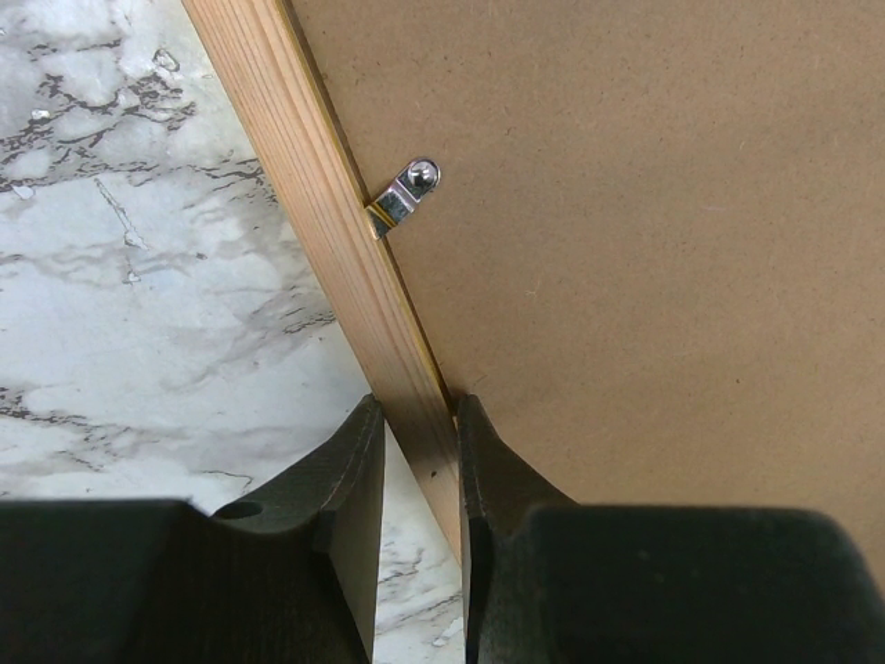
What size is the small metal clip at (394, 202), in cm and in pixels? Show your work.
True size ≈ 2.0 cm
Edge pixels: (372, 226), (433, 163)
Size in the image = √((433 − 372)² + (226 − 163)²) = 88 px
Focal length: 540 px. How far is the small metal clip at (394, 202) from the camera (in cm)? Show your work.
Depth = focal length × true size ÷ size in the image = 540 × 2.0 ÷ 88 = 12.3 cm
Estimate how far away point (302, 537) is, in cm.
4.3
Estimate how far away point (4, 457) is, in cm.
14.7
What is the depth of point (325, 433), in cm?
16.0
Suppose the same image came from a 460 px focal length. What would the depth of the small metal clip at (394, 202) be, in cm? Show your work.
Depth = focal length × true size ÷ size in the image = 460 × 2.0 ÷ 88 = 10.5 cm
